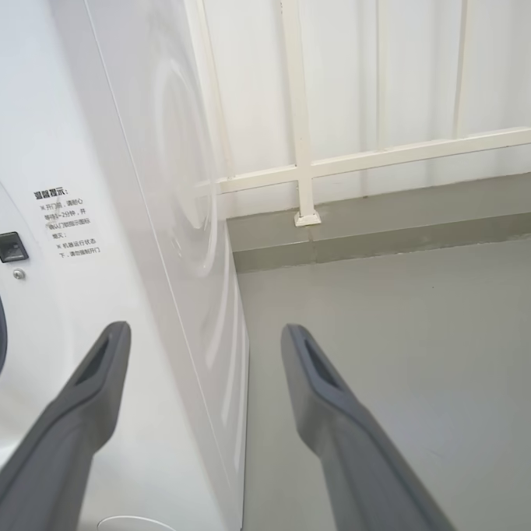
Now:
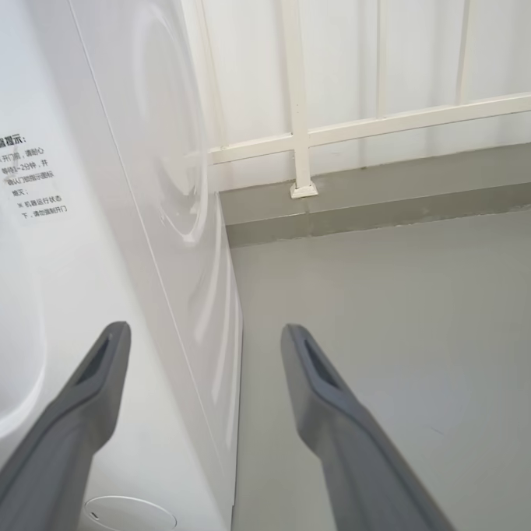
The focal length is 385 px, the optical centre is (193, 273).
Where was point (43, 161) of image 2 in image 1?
[82, 210]
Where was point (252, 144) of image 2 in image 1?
[258, 174]
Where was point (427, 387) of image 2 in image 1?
[429, 413]
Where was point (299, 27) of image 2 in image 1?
[302, 66]
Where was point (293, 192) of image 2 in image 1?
[297, 221]
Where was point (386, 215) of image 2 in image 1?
[388, 243]
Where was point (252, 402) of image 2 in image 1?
[259, 426]
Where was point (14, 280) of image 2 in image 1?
[45, 310]
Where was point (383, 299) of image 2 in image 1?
[386, 325]
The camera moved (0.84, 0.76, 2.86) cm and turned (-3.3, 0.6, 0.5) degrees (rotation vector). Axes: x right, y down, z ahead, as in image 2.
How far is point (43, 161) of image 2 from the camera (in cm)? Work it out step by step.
Match in image 1: (82, 210)
Lens distortion: small
Without the rotation = (82, 210) rotated by (3.3, -0.6, -0.5) degrees = (76, 188)
Disparity in x = 76 - 43 = 33 px
Pixels from centre = 76 - 193 = -117 px
Depth = (focal length * move right - pixels from centre * move ahead) / disparity = (385 * 0.84 - (-117) * 2.86) / 33 = (323.4 - (-334.62)) / 33 = 658.02 / 33 = 19.9 cm
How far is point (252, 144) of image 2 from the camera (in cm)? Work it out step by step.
Match in image 1: (258, 174)
Lens distortion: small
Without the rotation = (258, 174) rotated by (3.3, -0.6, -0.5) degrees = (254, 150)
Disparity in y = 150 - 144 = 6 px, too small to triangulate
Estimated depth ≈ 98.4 cm
